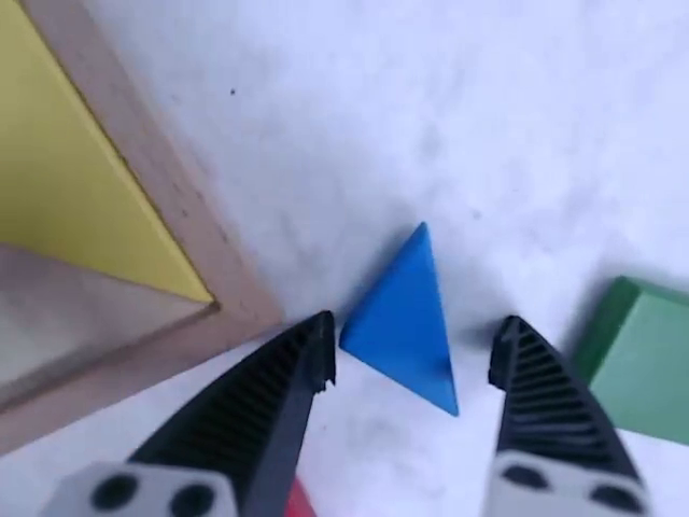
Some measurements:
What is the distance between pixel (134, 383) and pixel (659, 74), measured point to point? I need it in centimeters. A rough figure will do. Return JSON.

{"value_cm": 14}

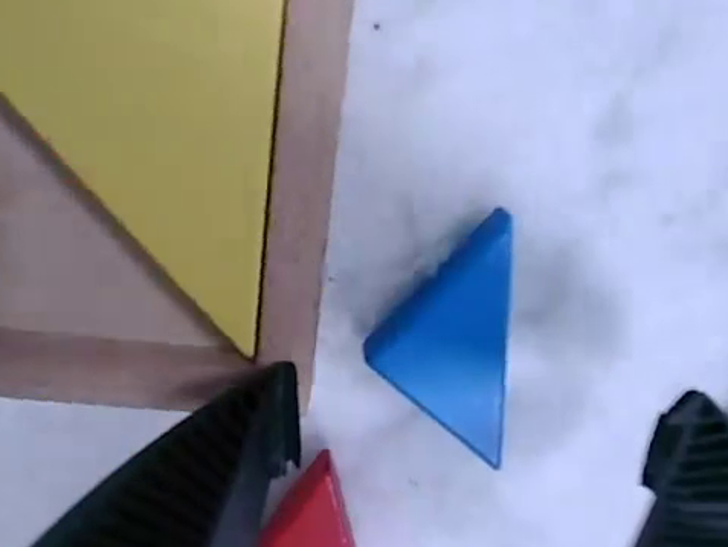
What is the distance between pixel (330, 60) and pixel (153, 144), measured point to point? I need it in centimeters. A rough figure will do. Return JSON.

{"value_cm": 3}

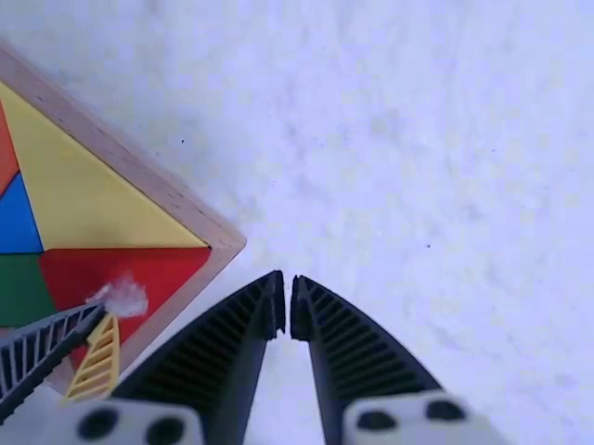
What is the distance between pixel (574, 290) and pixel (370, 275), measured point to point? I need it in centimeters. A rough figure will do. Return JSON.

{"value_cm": 9}

